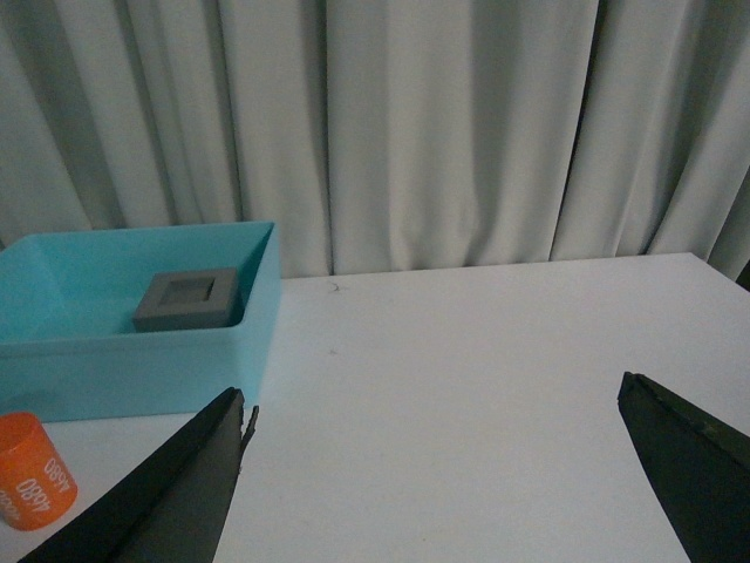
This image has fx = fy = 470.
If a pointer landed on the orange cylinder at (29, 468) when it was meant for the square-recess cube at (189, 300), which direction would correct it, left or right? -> right
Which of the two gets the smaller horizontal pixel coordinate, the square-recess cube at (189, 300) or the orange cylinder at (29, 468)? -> the orange cylinder
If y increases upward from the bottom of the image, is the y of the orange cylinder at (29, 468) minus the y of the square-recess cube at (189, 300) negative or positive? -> negative
